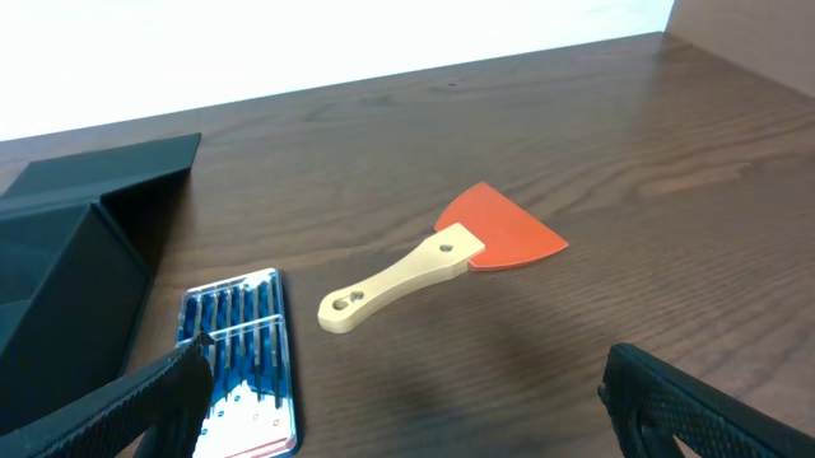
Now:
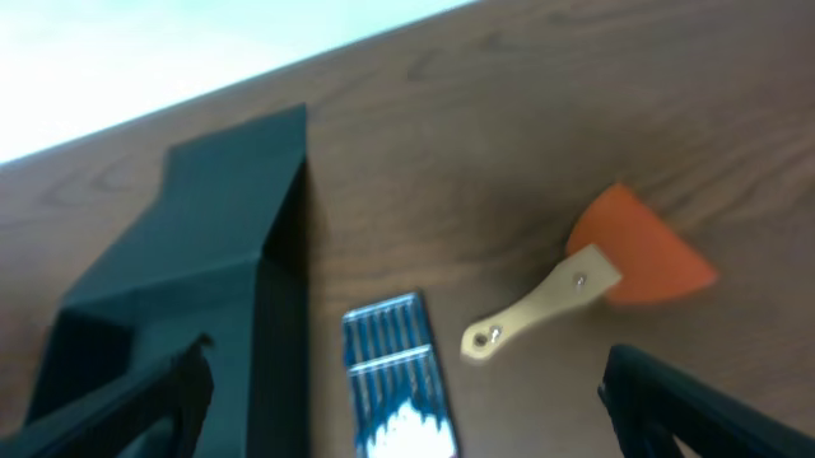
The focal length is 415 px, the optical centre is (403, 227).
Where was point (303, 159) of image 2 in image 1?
[187, 167]
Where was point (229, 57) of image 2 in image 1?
[132, 91]
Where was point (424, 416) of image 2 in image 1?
[262, 394]
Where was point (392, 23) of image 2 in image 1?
[298, 86]
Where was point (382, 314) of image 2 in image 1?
[234, 290]
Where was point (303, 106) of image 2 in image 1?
[198, 134]
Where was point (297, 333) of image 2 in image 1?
[122, 308]
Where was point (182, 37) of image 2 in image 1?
[86, 61]
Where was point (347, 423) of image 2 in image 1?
hidden
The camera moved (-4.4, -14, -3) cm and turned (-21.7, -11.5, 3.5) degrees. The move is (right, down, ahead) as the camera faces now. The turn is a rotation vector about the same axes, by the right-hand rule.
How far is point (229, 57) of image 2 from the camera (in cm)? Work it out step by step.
In image 1: (132, 91)
Lens distortion: small
Corrected for the turn = (132, 91) rotated by (21.7, 11.5, -3.5) degrees = (184, -70)
Parallax in y = -70 − 57 = -127 px
Pixels from centre = -70 − 227 = -297 px
Depth = (focal length × move down − pixels from centre × move ahead) / parallax = (415 × (-14) − (-297) × (-3)) / (-127) = (-5810 − 891) / (-127) = -6701 / (-127) = 52.8 cm
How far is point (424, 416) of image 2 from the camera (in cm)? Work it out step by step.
In image 1: (262, 394)
Lens distortion: small
Corrected for the turn = (262, 394) rotated by (21.7, 11.5, -3.5) degrees = (362, 230)
Parallax in y = 230 − 416 = -186 px
Pixels from centre = 230 − 227 = 3 px
Depth = (focal length × move down − pixels from centre × move ahead) / parallax = (415 × (-14) − 3 × (-3)) / (-186) = (-5810 − (-9)) / (-186) = -5801 / (-186) = 31.2 cm
